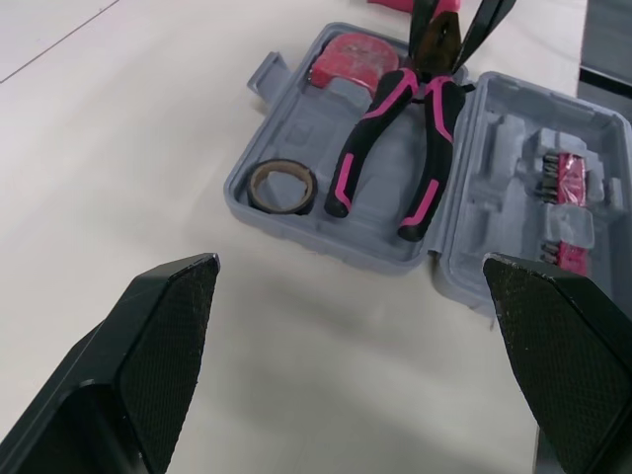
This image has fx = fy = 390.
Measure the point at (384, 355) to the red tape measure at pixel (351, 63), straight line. 21.2 centimeters
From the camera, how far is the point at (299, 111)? 27.6 centimeters
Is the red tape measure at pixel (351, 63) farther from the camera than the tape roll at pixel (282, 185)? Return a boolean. True
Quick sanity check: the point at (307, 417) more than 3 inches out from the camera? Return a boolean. True
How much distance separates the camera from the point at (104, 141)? 25.8 centimeters
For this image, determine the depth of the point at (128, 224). 22.5 centimeters
